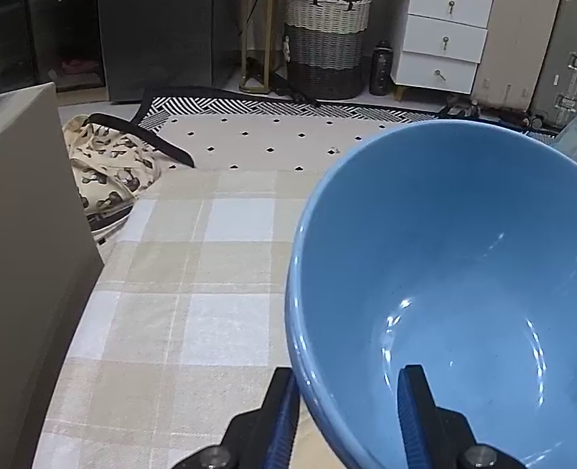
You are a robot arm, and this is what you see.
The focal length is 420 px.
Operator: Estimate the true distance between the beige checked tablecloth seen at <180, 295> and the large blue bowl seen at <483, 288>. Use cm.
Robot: 27.2 centimetres
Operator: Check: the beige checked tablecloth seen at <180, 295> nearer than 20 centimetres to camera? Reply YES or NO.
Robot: NO
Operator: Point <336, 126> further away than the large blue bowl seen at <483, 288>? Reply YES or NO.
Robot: YES
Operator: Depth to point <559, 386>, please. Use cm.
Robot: 15.4 centimetres
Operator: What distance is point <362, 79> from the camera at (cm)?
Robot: 177.0 centimetres
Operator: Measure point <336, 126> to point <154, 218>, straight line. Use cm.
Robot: 112.8 centimetres
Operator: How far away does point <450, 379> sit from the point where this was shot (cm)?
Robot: 16.6 centimetres
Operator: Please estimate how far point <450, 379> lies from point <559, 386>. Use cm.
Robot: 5.6 centimetres
